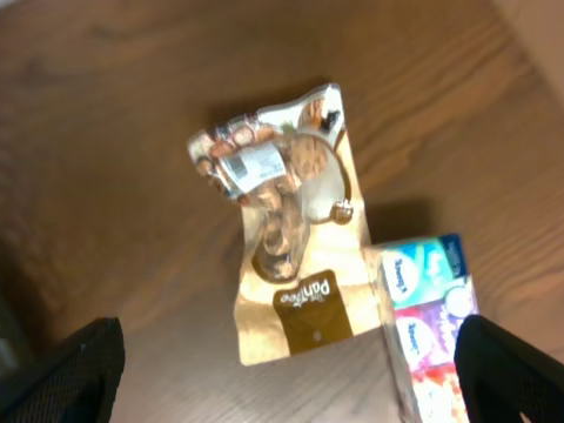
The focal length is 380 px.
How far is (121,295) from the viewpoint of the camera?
37.1 cm

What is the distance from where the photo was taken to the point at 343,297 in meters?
0.37

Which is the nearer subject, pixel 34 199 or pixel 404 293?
pixel 404 293

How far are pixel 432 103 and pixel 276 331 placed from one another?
27.8cm

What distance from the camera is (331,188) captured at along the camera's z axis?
372mm

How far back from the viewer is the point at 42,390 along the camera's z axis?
6.7 centimetres

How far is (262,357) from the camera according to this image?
1.102 feet

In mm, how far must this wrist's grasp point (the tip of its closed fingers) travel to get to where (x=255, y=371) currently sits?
298

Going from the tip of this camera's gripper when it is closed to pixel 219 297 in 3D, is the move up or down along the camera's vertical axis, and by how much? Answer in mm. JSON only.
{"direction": "down", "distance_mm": 49}

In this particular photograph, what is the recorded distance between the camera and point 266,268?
1.145 feet

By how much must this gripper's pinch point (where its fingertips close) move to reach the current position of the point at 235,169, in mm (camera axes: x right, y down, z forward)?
(-42, -71, 241)

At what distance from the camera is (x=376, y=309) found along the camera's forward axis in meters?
0.37

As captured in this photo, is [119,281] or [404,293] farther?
[119,281]

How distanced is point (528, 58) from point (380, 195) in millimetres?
222

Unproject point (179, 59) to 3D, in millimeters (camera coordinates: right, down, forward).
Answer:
(-105, -156, 392)

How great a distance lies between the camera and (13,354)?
328mm

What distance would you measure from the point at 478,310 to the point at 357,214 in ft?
0.46

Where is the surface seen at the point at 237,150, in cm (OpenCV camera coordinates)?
(-3.9, -5.4, 34.3)

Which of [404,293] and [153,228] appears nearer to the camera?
[404,293]

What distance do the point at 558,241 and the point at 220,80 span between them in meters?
0.38

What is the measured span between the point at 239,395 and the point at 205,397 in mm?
32

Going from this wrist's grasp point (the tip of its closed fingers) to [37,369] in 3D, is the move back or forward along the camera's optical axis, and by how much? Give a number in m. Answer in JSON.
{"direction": "back", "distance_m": 0.026}

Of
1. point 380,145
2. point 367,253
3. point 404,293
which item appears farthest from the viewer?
point 380,145

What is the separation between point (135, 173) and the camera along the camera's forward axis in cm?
38.1

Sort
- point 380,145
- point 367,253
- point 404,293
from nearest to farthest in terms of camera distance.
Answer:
point 404,293, point 367,253, point 380,145

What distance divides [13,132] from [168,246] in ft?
0.64

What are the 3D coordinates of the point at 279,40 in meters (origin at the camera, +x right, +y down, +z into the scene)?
(-0.003, -0.178, 0.395)
